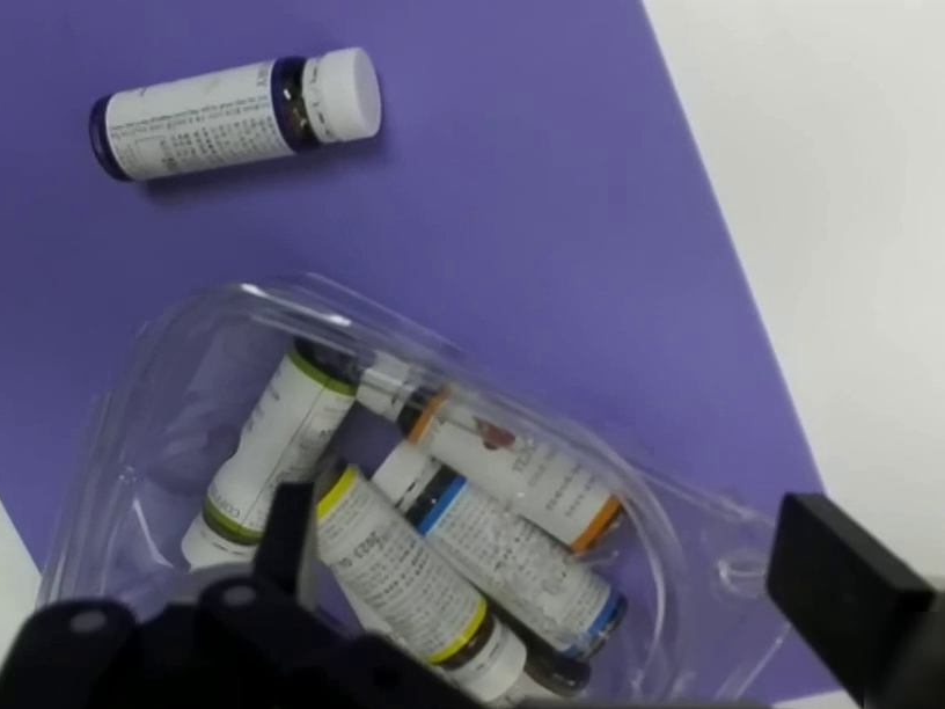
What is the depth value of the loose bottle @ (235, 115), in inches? That's 8.7 in.
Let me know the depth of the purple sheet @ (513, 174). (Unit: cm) Estimated at 22.9 cm.
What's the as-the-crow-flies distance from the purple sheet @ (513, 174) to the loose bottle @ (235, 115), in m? Looks like 0.075 m.
